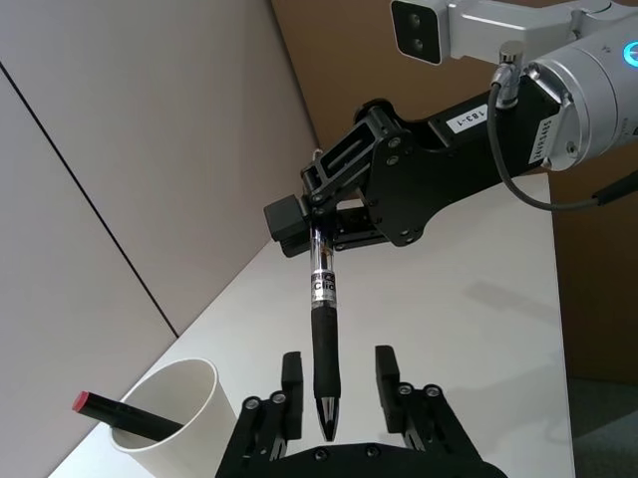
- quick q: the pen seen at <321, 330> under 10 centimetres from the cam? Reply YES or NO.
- NO
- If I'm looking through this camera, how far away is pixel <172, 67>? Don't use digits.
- fifty-nine centimetres
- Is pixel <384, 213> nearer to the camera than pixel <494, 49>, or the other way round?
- pixel <384, 213>
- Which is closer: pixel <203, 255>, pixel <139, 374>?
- pixel <139, 374>
